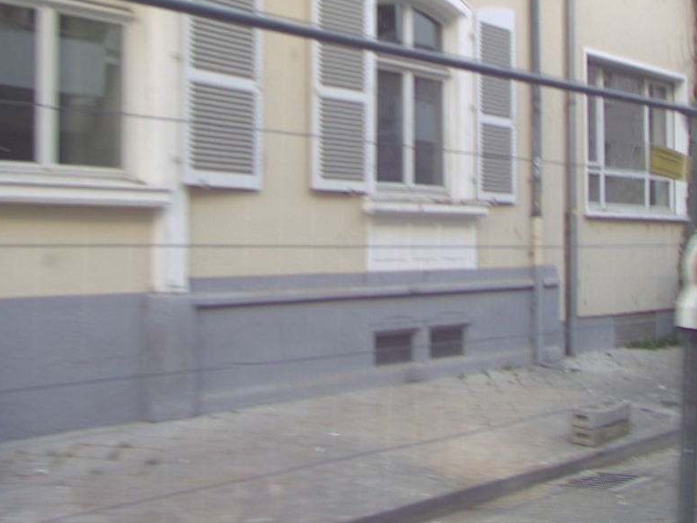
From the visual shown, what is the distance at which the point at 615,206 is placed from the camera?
40.0ft

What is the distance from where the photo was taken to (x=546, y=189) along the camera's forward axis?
10797 millimetres

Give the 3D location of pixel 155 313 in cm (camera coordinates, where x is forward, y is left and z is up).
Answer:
(700, 153, -39)

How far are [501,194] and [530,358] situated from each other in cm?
189

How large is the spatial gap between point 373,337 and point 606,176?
7.66 meters

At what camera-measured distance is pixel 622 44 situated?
12384 mm

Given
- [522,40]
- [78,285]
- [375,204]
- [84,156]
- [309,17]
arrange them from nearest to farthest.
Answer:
[309,17] → [78,285] → [84,156] → [375,204] → [522,40]

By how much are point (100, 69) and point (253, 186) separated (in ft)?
5.53

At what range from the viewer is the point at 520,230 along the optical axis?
10.5 metres

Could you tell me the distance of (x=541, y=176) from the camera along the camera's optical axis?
34.9 feet

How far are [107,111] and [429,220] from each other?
11.6 ft

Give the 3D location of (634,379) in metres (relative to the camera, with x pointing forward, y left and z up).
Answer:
(9.51, -2.99, -1.18)

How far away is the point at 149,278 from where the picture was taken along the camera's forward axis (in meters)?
7.07

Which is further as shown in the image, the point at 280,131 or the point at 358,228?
the point at 358,228

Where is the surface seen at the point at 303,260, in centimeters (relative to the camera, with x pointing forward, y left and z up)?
(815, 42, 1)

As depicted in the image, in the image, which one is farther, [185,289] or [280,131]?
[280,131]

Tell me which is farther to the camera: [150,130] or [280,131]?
[280,131]

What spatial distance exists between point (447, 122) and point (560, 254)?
2.33m

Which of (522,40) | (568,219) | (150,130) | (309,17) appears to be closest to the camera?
(309,17)

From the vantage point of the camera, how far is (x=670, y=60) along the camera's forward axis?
13355mm

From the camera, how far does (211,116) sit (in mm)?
7316

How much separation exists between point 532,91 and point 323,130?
3.50 m

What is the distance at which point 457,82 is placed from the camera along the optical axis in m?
9.88
